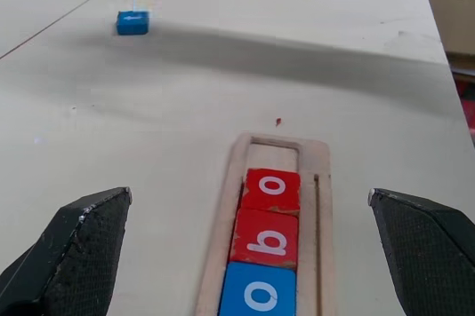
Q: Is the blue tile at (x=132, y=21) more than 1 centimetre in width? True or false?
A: true
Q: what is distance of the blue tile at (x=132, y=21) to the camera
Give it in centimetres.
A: 34 centimetres from the camera.
